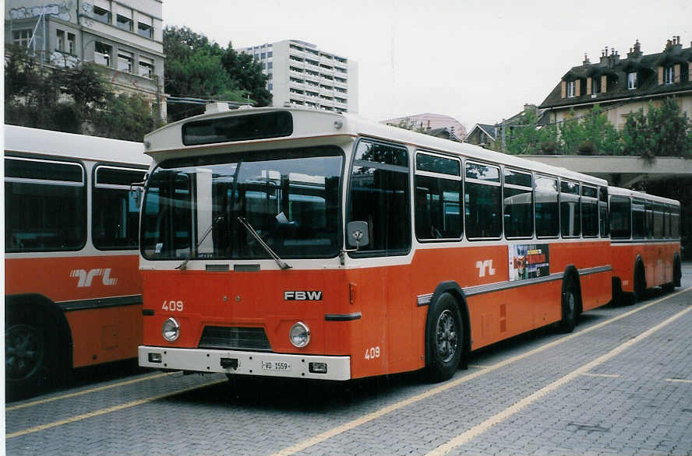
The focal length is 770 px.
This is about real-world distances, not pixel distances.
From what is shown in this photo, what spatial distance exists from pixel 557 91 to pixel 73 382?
7454cm

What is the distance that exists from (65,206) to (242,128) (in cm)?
253

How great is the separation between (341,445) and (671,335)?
8977 mm

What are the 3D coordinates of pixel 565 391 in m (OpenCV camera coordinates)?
(2.41, 1.80, 8.46)

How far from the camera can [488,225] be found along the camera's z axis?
10562 mm

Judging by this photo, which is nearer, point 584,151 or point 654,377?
point 654,377

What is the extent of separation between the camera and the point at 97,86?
63.2ft

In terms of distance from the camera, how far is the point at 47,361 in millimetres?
8609

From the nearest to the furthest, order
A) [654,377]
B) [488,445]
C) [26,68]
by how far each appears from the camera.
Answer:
[488,445] → [654,377] → [26,68]

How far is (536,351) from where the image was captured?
1169 cm

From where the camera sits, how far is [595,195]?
16.0m

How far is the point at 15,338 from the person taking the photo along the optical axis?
27.3 feet

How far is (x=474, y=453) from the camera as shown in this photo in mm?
6020

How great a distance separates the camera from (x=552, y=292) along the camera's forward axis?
13.0 meters

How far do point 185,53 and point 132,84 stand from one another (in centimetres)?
1916

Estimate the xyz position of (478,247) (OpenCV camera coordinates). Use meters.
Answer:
(1.76, 0.26, 10.16)

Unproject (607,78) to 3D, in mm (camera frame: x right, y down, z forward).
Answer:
(24278, -13858, 71438)

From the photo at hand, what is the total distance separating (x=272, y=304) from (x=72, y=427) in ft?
6.95

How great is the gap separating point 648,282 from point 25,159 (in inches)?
686

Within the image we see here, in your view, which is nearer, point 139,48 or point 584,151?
point 139,48

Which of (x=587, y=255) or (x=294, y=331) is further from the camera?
(x=587, y=255)

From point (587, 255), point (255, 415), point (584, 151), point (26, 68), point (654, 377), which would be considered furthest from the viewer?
point (584, 151)

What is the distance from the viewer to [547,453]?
19.8 feet
